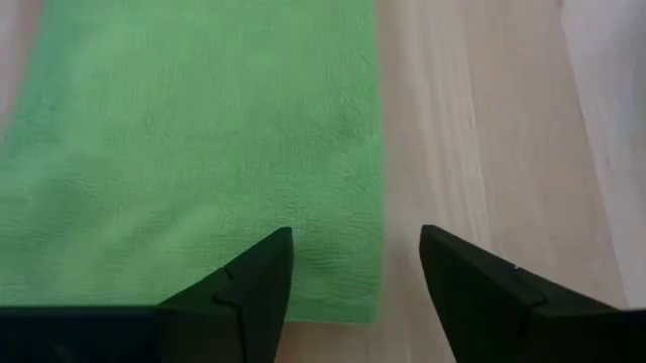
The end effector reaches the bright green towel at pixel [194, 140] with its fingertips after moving 65 millimeters to the left, 25 millimeters up and 37 millimeters forward.
